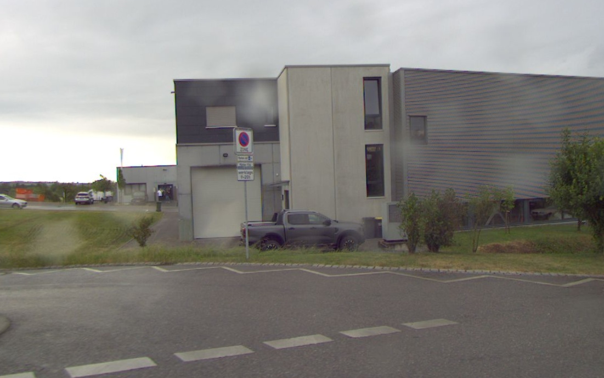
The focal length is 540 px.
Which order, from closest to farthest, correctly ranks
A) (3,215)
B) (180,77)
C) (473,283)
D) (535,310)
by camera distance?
1. (535,310)
2. (473,283)
3. (180,77)
4. (3,215)

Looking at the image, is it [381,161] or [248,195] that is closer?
[381,161]

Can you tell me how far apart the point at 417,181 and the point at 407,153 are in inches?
60.3

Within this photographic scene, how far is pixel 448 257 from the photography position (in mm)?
13023

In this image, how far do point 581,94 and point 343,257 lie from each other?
86.3 feet

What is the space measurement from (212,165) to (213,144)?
48.7 inches

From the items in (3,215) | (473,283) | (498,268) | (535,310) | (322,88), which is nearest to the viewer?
(535,310)

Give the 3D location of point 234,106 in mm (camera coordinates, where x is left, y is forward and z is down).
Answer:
(3865, 30740, -4489)

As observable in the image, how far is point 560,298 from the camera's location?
8630 mm

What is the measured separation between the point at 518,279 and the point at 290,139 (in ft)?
61.8

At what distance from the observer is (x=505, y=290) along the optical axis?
9101 millimetres

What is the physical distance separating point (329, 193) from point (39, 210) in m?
32.1

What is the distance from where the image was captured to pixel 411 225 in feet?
46.2

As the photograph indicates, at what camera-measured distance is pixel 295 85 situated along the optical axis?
2806cm

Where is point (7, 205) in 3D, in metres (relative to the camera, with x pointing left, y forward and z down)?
(29.16, 51.95, 1.59)

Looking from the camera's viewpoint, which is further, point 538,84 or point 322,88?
point 538,84

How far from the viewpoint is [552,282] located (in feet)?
33.0

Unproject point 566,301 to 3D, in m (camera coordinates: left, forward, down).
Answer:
(-3.93, 8.27, 1.62)

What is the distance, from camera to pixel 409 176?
28.1 meters

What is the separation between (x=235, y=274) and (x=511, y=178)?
24119 mm

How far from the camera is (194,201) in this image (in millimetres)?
30742

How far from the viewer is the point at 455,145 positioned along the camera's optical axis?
2928 centimetres

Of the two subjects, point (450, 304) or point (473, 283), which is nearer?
point (450, 304)
